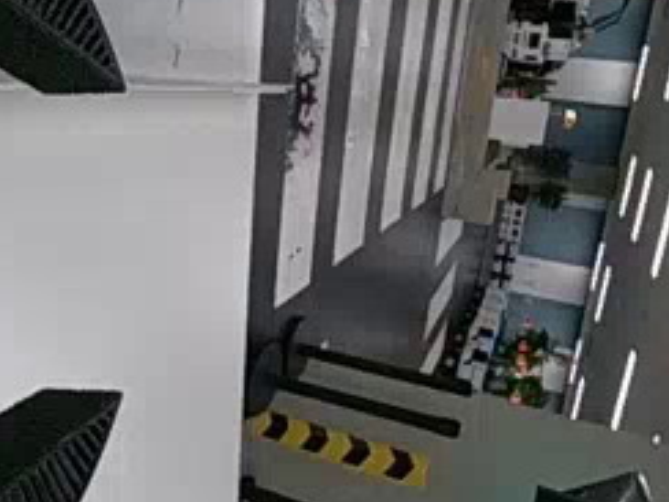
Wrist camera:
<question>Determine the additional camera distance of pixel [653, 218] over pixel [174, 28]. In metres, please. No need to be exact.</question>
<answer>approx. 8.3 m</answer>
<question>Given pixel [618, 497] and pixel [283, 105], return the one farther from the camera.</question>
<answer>pixel [283, 105]</answer>
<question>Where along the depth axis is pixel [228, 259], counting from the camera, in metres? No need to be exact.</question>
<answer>approx. 0.6 m</answer>
